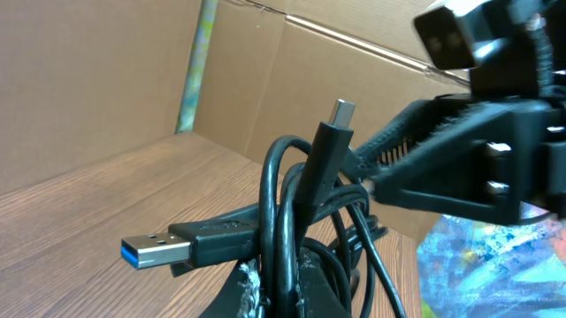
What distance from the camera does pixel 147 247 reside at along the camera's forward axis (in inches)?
2.89

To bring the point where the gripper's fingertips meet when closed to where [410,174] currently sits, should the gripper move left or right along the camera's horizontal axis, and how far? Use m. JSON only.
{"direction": "right", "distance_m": 0.067}

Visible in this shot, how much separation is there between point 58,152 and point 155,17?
0.363 metres

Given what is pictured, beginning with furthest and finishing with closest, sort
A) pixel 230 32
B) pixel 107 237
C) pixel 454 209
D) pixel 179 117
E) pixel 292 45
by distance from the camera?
pixel 179 117
pixel 230 32
pixel 292 45
pixel 107 237
pixel 454 209

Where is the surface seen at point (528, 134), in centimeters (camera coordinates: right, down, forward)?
(12.0, -1.2, 14.0)

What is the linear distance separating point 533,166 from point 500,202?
0.024m

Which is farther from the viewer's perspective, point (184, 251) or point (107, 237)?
point (107, 237)

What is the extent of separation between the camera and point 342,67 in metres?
0.748

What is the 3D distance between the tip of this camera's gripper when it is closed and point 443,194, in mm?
109

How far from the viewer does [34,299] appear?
391 mm

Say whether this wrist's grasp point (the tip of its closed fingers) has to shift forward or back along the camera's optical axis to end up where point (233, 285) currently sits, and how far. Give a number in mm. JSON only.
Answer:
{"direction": "back", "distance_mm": 29}

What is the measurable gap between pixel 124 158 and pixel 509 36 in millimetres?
786

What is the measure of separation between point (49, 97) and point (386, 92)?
725 millimetres

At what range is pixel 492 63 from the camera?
170 mm

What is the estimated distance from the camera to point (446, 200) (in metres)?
0.154

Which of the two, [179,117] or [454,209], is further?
[179,117]

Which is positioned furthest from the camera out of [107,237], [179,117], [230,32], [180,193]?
[179,117]

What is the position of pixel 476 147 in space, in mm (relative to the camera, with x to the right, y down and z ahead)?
(100, -6, 147)

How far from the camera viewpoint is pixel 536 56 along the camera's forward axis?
0.156m

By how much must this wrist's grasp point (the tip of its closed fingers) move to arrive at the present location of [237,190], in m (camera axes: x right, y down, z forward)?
(-0.123, 0.049, 0.673)

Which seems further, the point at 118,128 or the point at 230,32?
the point at 230,32

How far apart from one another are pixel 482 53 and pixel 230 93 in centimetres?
79.4

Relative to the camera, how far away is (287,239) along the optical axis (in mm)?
86

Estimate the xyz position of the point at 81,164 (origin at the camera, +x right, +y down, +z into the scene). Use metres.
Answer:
(-0.463, 0.012, 0.653)

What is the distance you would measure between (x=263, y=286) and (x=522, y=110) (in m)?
0.147

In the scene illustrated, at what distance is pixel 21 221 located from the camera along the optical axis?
486mm

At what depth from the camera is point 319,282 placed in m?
0.068
